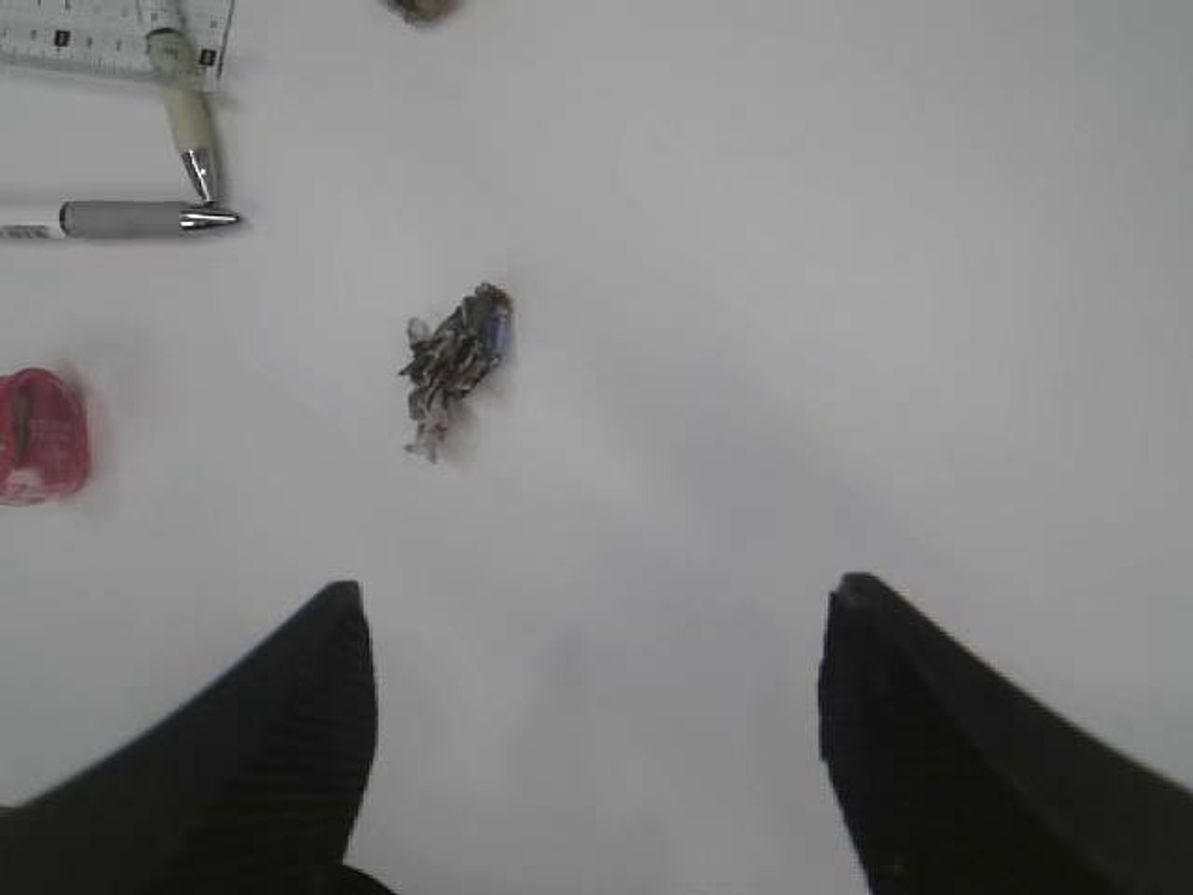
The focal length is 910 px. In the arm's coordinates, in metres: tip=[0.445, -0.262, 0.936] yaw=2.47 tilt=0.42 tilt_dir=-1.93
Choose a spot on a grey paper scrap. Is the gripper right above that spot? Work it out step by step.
Grey paper scrap: at (453, 360)
Where the gripper would land: (651, 480)
Gap right in the image ≈ -0.058 m
Gap up in the image ≈ 0.036 m
Image right, in the arm's axes = (cos(yaw), sin(yaw)) = (cos(2.47), sin(2.47)) = (-0.783, 0.622)
Image up, in the arm's axes = (-sin(yaw), cos(yaw)) = (-0.622, -0.783)
Move = gap right * image right + gap up * image up = -0.058 * (-0.783, 0.622) + 0.036 * (-0.622, -0.783) = (0.023, -0.064) m
Target = tip + move = (0.445, -0.262) + (0.023, -0.064) = (0.468, -0.326) m
Length of the move = sqrt(0.023^2 + (-0.064)^2) = 0.068 m
Lined up (within 0.02 m)? 0.068 >= 0.02, so no
